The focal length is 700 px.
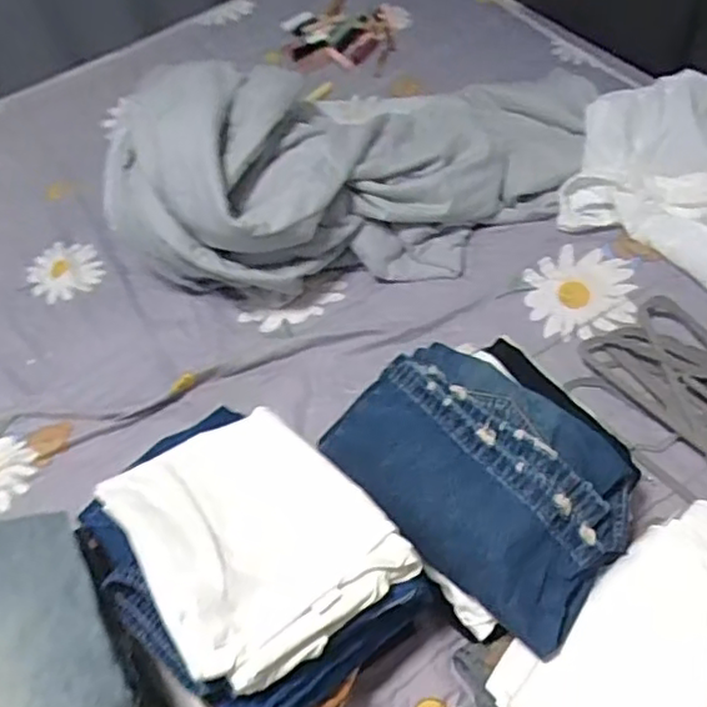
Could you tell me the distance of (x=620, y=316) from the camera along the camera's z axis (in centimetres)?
103.1

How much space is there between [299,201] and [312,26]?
0.808 metres

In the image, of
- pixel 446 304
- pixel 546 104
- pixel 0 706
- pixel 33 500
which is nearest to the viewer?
pixel 0 706

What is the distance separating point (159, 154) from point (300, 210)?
22.7cm

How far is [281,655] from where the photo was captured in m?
0.614

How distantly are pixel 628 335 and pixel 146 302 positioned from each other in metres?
0.755

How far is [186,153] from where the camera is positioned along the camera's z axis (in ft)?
3.223

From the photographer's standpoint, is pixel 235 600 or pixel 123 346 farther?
pixel 123 346

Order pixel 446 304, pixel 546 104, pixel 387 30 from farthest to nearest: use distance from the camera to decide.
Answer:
1. pixel 387 30
2. pixel 546 104
3. pixel 446 304

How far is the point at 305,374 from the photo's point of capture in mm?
1038

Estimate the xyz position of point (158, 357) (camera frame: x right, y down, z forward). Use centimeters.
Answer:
(-29.6, 0.7, 107.3)

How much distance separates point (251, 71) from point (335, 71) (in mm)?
337

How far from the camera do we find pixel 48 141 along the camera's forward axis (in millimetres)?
1485

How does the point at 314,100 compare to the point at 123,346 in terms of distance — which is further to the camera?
the point at 314,100

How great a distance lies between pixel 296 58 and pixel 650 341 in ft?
3.245

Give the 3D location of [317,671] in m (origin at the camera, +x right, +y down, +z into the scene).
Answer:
(-0.034, 0.300, 0.652)

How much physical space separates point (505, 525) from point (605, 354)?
15.26 inches

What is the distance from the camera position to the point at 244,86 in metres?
1.125

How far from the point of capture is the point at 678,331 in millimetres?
985

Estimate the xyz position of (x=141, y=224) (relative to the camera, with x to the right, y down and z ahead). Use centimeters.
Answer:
(-31.6, -19.2, 106.4)

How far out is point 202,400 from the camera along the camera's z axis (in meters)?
1.011

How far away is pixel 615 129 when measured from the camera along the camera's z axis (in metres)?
1.129

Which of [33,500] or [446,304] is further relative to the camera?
[446,304]
